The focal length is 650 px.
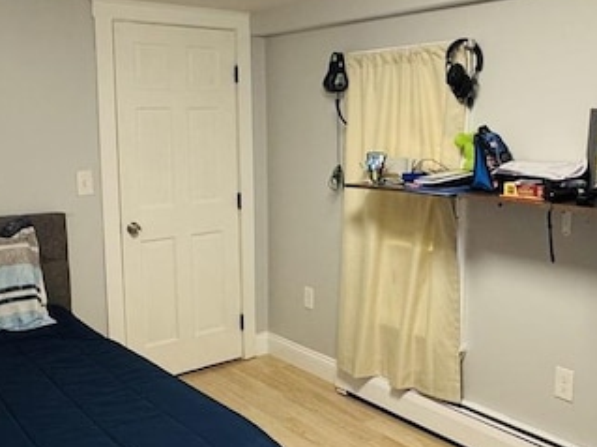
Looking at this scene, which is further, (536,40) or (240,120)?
(240,120)

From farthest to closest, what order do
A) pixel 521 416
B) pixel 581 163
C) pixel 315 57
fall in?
1. pixel 315 57
2. pixel 521 416
3. pixel 581 163

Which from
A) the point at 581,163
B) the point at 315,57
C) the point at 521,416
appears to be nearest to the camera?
the point at 581,163

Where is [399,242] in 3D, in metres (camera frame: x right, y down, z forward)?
(0.51, 0.09, 3.21)

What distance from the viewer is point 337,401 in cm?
359

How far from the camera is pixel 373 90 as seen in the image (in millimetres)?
3260

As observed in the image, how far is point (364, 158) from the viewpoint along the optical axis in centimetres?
335

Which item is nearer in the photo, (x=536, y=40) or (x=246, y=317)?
(x=536, y=40)

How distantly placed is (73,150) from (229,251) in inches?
43.8

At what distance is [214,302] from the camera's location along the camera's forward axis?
4.07m

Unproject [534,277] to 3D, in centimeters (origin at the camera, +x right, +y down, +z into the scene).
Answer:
(100, 23, 268)

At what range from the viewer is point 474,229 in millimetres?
2907

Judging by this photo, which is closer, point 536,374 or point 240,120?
point 536,374

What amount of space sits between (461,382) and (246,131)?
196 centimetres

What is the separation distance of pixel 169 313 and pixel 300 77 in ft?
5.17

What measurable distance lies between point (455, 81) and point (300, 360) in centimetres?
204

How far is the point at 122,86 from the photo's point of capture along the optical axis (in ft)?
11.6

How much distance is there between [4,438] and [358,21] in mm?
2418

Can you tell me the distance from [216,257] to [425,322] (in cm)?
147

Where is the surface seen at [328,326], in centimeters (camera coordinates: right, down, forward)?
(18, 60, 385)

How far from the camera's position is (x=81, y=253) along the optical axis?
355 cm

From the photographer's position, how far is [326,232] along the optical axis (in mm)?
3773

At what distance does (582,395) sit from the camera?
2572 mm
